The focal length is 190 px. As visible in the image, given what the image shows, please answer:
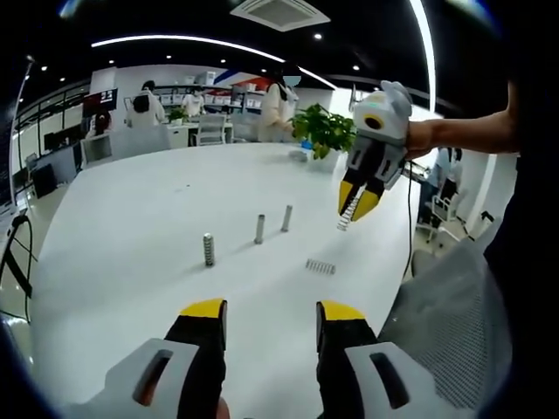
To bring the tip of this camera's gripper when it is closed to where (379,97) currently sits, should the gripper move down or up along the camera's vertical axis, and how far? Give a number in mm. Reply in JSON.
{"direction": "up", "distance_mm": 211}

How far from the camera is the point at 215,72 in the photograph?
4.112 m

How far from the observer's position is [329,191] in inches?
25.66

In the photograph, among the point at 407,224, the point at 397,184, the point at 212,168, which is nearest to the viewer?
the point at 407,224

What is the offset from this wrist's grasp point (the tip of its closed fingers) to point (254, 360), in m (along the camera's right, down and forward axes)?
(-0.026, 0.104, 0.047)

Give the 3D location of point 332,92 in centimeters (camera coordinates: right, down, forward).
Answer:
(192.8, -416.2, 494.1)

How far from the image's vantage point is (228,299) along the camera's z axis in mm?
231

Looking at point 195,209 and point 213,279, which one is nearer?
point 213,279

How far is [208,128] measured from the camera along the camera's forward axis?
2670 mm

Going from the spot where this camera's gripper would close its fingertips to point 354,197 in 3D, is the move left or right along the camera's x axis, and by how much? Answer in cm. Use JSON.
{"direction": "right", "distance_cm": 11.3}

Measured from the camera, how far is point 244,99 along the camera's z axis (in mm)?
3813

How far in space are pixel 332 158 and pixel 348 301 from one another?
0.756 m

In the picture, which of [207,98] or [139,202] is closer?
[139,202]

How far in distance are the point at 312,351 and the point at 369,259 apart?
0.239m

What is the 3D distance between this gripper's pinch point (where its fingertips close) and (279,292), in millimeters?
149

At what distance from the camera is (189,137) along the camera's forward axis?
266.4 centimetres

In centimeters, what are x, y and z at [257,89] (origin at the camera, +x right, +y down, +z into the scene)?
(-56.8, -416.3, 495.4)

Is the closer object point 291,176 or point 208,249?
point 208,249

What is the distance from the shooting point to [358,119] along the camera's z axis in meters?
0.204

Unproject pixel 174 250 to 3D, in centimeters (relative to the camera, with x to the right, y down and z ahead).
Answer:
(-17.7, 5.9, 28.8)

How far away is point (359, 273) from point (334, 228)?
0.151 meters

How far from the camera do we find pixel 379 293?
0.268m

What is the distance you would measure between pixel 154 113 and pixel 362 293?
2.602 m

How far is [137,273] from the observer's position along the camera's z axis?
225mm

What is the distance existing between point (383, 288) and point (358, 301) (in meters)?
0.069

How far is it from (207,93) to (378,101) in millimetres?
5781

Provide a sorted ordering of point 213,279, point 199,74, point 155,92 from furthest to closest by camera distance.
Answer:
point 199,74, point 155,92, point 213,279
